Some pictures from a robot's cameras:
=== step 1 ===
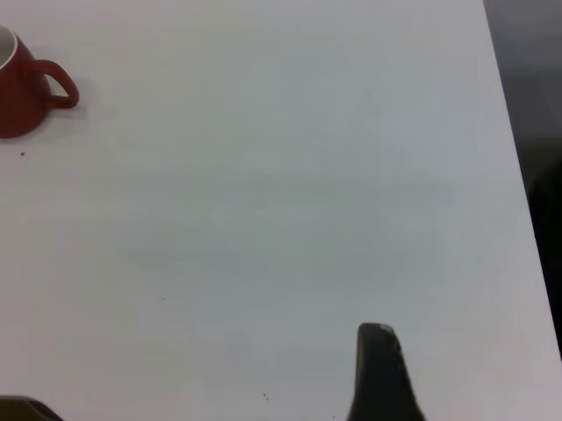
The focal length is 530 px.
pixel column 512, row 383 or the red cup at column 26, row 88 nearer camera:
pixel column 512, row 383
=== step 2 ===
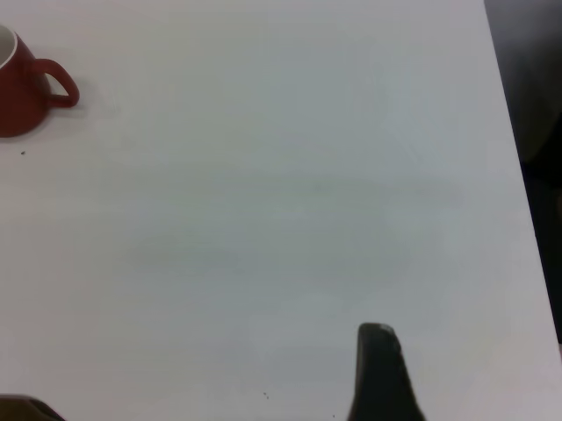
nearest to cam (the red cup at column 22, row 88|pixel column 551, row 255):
red cup at column 22, row 88
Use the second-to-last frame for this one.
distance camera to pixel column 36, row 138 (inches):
22.3
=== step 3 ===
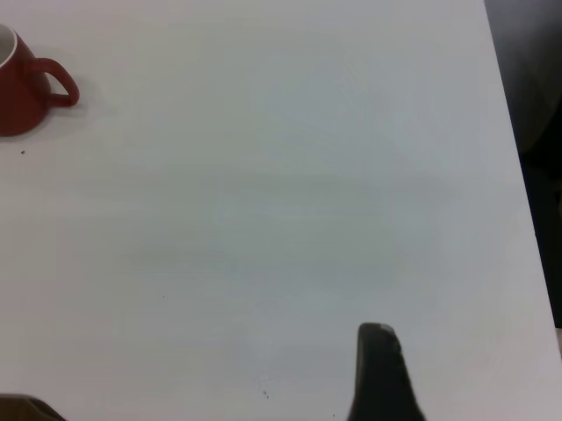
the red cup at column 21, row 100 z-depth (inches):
20.9
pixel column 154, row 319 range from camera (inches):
18.6
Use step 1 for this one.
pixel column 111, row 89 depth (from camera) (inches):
23.6
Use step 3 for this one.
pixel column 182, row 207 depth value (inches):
20.7
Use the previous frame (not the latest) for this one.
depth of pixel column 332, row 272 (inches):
19.5
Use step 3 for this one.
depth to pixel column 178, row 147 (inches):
22.1
